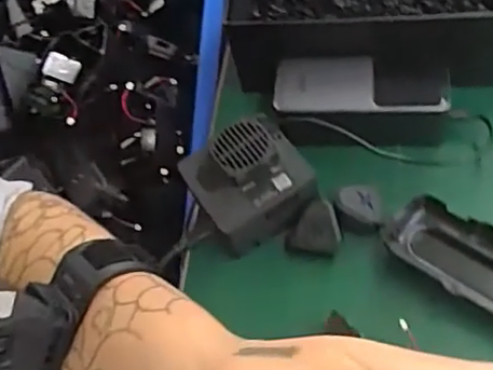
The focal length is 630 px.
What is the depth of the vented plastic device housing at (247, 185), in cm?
45.4
